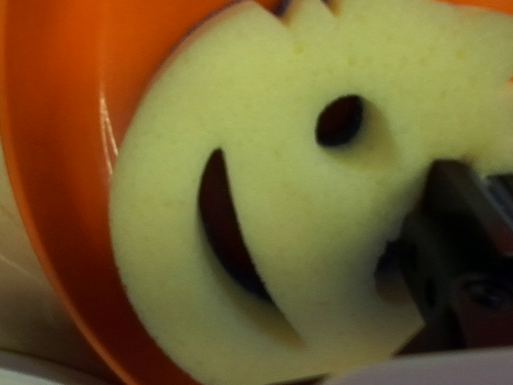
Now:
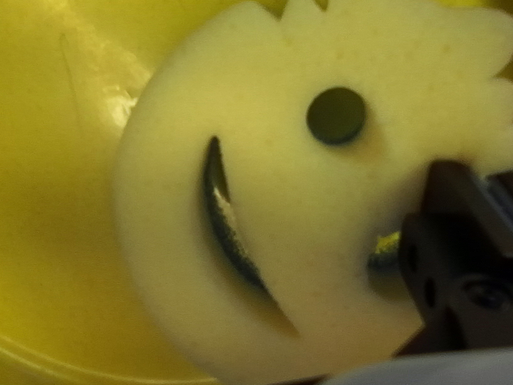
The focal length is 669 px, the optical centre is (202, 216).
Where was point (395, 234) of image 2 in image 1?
moved
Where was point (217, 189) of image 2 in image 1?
moved
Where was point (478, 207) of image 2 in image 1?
on the gripper
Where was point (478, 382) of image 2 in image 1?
on the gripper
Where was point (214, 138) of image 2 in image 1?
moved
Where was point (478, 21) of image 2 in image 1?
moved
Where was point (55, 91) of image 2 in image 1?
out of view
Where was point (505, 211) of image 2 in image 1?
on the gripper
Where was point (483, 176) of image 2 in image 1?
on the gripper
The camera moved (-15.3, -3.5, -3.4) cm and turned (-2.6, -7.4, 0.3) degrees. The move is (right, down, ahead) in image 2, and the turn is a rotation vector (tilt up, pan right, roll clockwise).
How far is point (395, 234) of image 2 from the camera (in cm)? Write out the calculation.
Match in image 1: it moved, so can't triangulate
Estimated depth ≈ 16.0 cm
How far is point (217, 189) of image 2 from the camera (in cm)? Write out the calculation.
Match in image 1: it moved, so can't triangulate
Estimated depth ≈ 17.2 cm
